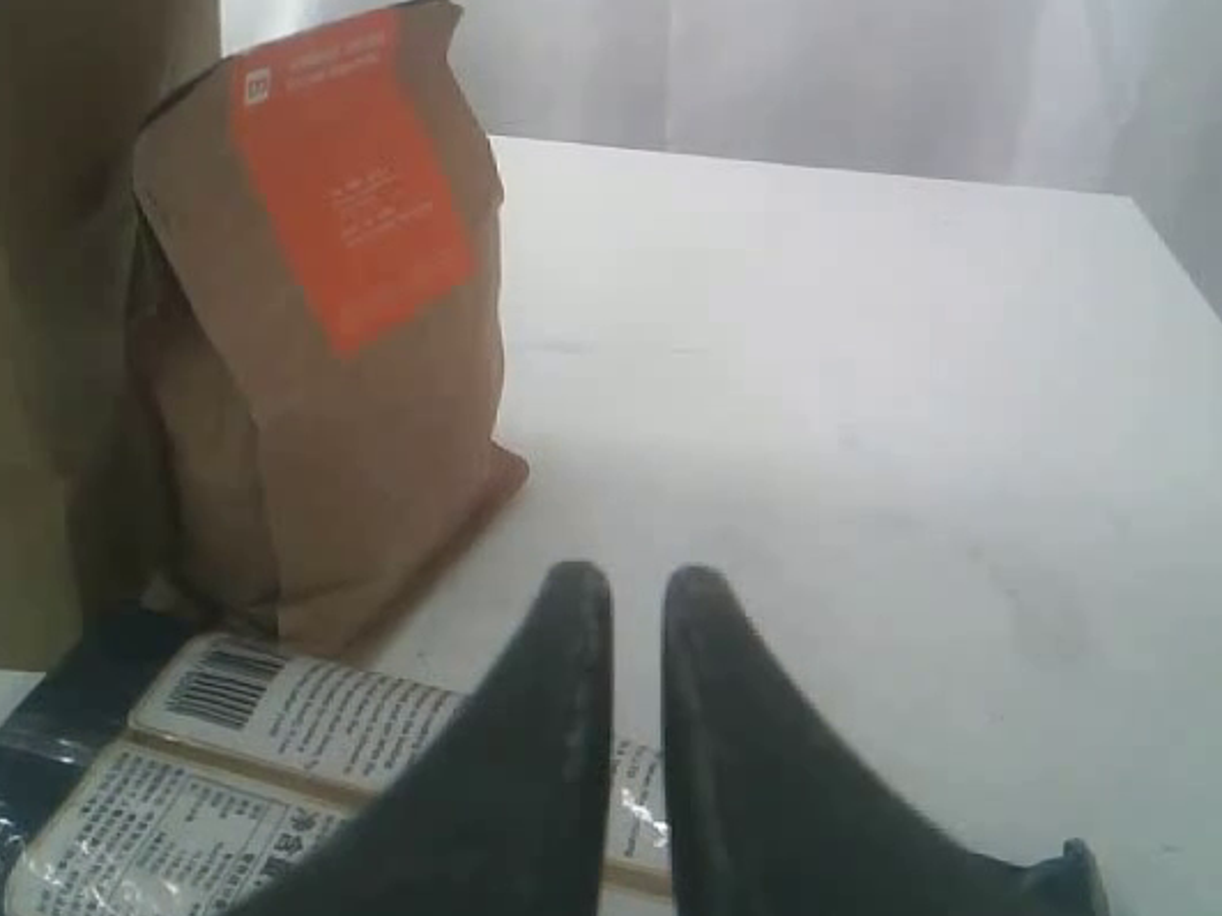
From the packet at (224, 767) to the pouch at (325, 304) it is 12.3 cm.
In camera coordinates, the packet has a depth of 29.2 cm.
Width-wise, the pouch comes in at 11.7 cm.
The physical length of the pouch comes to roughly 18.2 cm.
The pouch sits 31.3 cm from the camera.
